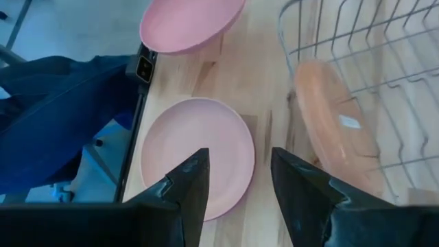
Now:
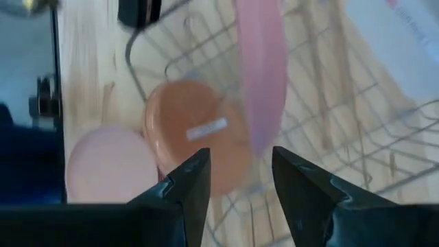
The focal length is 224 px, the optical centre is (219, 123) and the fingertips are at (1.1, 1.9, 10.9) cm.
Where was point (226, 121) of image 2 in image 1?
[359, 125]
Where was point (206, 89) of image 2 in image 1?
[341, 83]
